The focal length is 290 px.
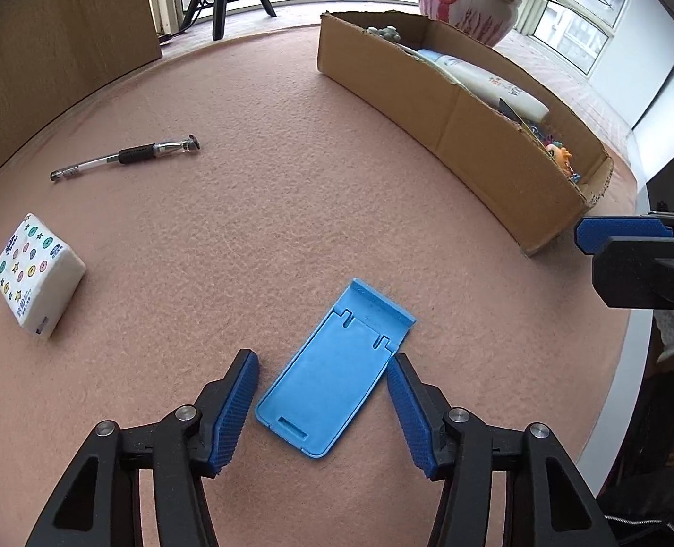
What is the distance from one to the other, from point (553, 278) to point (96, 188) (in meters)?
0.33

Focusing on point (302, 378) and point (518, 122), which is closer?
point (302, 378)

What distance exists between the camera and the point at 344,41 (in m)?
0.18

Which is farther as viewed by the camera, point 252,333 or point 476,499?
point 252,333

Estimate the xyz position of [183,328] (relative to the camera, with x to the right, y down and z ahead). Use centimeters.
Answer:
(-7.1, 2.6, 12.1)

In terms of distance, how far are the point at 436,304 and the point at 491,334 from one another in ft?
0.12

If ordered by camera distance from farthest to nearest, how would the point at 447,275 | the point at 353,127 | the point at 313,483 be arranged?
the point at 353,127 > the point at 447,275 > the point at 313,483

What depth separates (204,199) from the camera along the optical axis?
15.2 cm

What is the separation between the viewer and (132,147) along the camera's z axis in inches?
6.56

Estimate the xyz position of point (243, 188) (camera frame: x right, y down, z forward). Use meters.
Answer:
(-0.054, -0.050, 0.159)

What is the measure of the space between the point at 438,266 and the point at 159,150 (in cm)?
19.3

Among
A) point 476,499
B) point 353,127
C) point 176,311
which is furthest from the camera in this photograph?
point 353,127

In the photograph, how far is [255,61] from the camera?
0.23 metres

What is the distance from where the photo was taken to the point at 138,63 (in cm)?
23.0

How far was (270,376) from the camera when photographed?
118 mm

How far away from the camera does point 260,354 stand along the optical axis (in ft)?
0.40

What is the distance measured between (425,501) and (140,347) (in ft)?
0.51

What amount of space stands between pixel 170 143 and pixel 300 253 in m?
0.12

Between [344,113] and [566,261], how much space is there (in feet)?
0.68

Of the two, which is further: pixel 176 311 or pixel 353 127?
pixel 353 127

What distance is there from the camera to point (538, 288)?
15.8 cm

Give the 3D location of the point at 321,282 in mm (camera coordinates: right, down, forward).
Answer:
(-7, 4, 140)

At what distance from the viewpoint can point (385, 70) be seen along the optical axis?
0.17 metres
